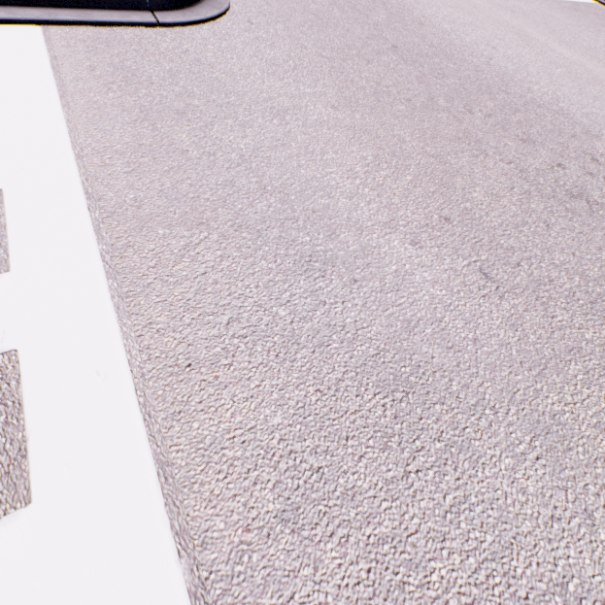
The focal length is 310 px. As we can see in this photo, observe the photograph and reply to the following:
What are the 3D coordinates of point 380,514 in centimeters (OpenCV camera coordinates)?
(41, 111, 162)

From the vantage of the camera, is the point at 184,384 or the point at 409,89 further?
the point at 409,89

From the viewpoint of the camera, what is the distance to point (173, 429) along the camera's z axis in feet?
5.46

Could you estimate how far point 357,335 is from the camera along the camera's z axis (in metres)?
2.18

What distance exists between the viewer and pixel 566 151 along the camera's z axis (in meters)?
4.36

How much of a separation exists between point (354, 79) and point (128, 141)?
3.28 meters

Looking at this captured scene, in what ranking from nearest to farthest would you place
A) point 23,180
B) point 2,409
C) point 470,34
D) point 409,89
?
1. point 2,409
2. point 23,180
3. point 409,89
4. point 470,34

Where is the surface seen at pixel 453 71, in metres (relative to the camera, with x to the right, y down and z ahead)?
(2.52, -3.87, 5.25)

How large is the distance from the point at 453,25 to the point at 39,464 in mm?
9628

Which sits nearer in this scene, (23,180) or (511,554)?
(511,554)

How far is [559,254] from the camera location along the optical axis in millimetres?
3071

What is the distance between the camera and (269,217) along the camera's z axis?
266 cm

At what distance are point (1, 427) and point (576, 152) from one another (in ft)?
21.7

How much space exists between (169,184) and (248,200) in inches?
26.6

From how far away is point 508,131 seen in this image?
4370mm

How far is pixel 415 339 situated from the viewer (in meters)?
2.25

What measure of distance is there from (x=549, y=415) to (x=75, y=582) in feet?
9.11

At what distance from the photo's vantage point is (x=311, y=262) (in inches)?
97.1

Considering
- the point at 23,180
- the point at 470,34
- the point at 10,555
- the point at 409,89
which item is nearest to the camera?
the point at 10,555

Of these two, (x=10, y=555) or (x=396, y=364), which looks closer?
(x=10, y=555)

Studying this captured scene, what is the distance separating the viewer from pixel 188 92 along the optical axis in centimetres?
349

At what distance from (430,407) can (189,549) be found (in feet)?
5.00

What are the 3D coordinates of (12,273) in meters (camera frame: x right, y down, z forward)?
(-1.87, -0.19, 1.98)
